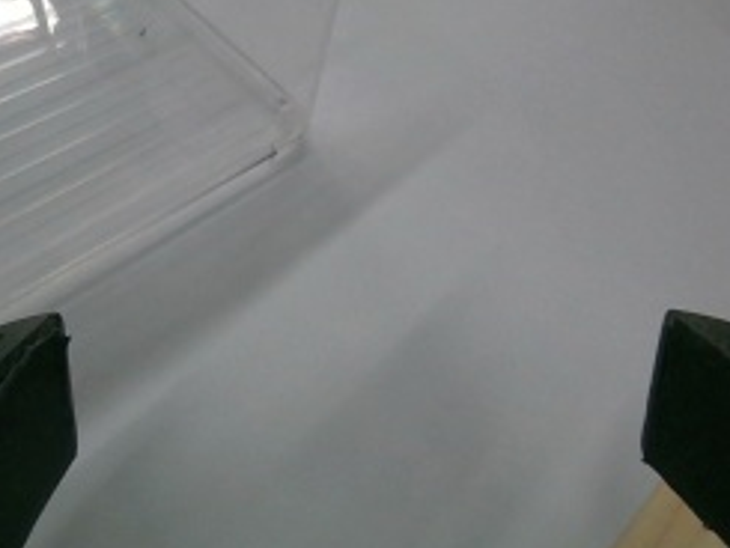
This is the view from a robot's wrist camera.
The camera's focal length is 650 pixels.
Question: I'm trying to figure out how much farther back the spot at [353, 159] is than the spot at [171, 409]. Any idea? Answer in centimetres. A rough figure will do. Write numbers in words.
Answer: five centimetres

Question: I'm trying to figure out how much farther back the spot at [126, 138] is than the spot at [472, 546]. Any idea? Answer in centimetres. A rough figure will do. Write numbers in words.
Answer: three centimetres

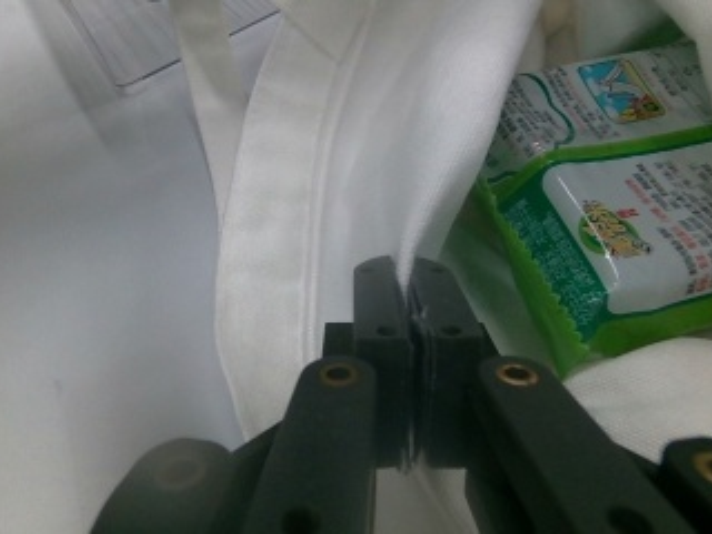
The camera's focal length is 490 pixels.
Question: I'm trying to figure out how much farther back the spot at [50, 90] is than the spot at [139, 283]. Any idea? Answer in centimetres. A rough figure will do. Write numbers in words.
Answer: nine centimetres

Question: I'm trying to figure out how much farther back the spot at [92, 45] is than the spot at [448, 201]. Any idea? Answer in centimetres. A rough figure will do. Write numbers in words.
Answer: eighteen centimetres

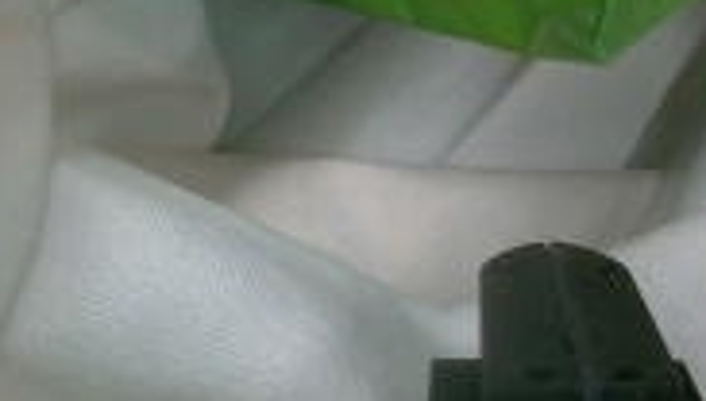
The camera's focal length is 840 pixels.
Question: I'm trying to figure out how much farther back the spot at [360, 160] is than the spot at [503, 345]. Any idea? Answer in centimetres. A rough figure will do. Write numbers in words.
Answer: nine centimetres

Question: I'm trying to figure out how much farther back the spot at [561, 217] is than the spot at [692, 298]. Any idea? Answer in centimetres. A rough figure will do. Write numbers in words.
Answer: three centimetres

